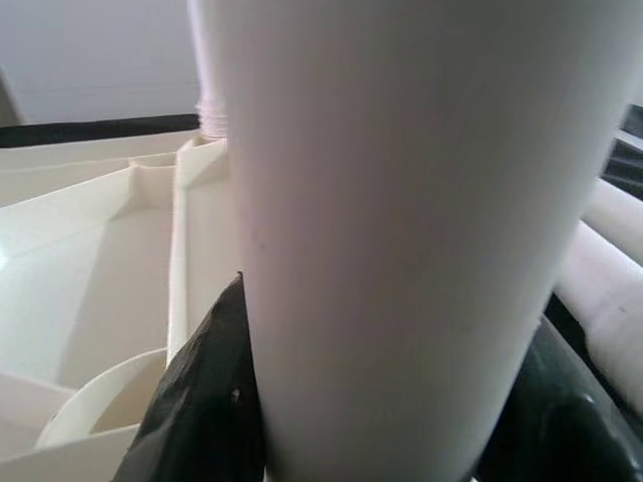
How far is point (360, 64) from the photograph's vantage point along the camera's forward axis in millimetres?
42

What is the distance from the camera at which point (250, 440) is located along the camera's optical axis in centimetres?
6.0

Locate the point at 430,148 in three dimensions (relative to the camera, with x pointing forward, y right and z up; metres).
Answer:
(0.045, 0.012, 0.010)

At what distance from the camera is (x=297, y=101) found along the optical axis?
0.046 m

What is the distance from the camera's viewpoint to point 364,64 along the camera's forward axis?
4.2 centimetres

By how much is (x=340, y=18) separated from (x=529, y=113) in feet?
0.074

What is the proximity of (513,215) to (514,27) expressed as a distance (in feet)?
0.069

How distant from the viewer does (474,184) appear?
1.84 inches

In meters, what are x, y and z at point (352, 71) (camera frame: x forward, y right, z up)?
(0.042, 0.003, 0.017)

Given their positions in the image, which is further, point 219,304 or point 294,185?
point 219,304

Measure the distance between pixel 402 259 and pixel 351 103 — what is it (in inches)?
0.78

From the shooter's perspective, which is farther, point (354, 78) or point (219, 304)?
point (219, 304)

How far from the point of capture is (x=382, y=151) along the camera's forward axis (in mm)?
46

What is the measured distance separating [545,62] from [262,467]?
0.067 meters

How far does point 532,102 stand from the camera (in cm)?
4.3

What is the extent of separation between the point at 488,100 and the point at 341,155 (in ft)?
0.054

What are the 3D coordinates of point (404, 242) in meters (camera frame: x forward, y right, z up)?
(0.050, 0.010, -0.001)

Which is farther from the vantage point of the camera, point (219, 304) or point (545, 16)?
point (219, 304)

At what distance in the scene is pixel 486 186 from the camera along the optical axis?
1.85 inches

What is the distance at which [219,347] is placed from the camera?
0.062 m

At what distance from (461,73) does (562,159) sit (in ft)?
0.055
